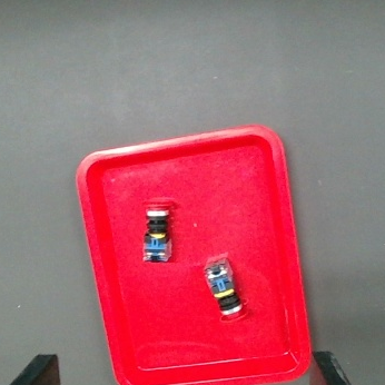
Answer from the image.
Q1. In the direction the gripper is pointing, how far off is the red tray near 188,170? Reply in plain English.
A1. The fingertips would draw even with the red tray near 188,170 after a forward move of 41.0 centimeters.

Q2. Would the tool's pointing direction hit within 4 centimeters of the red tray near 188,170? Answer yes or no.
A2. no

